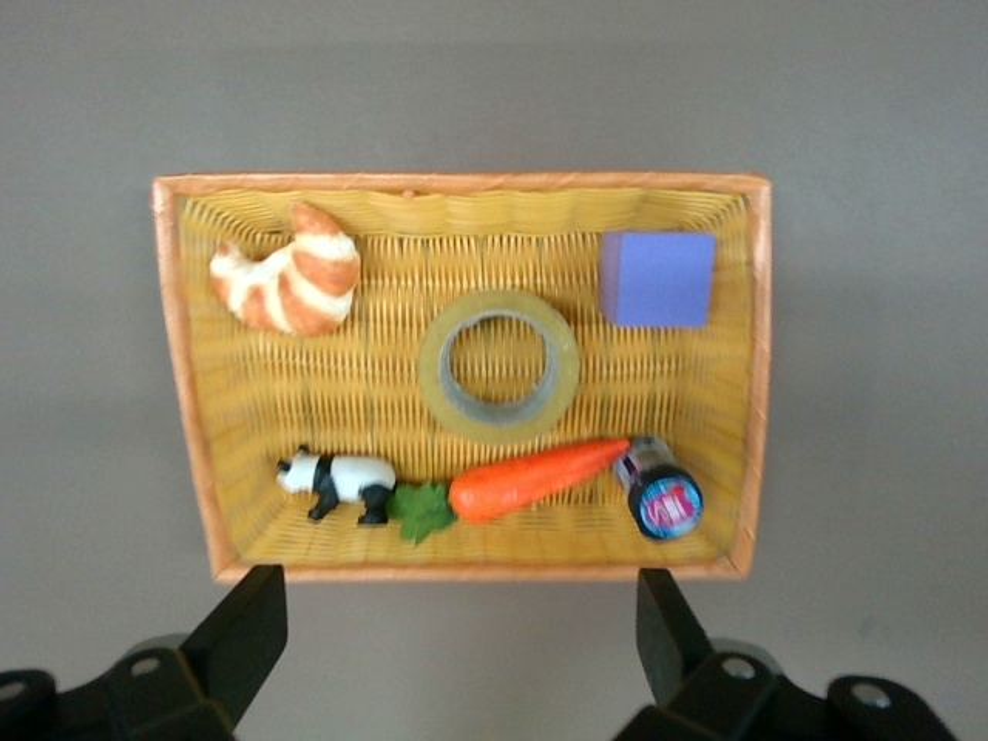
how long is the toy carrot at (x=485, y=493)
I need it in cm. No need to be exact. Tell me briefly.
close to 14 cm

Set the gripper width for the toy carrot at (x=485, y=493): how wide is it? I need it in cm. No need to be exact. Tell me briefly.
The toy carrot at (x=485, y=493): about 3 cm.

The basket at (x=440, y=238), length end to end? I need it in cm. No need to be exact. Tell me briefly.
I'd say 40 cm.

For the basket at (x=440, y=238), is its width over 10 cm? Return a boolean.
true

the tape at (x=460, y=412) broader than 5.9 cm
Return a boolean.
true

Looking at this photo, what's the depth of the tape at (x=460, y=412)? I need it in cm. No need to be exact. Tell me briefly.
It's about 42 cm away.

